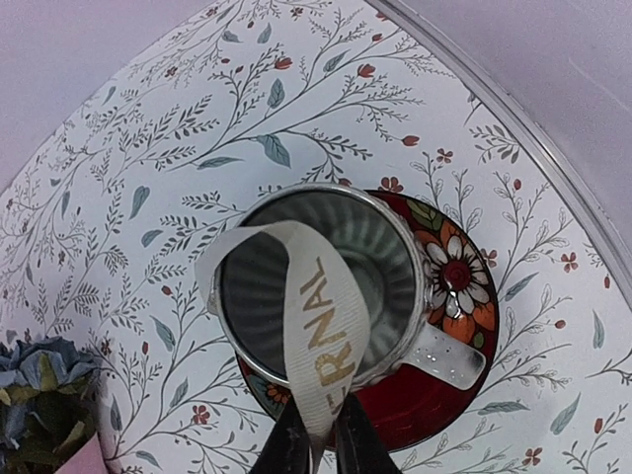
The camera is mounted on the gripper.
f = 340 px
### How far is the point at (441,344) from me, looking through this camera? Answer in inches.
approx. 4.7 inches

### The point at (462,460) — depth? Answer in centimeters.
approx. 16.6 centimeters

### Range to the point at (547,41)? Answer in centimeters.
approx. 18.4 centimeters

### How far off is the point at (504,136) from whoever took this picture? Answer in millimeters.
approx. 211 millimeters

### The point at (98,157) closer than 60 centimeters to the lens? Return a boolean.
true

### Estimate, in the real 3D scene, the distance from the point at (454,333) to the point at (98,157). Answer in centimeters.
approx. 35.6 centimeters

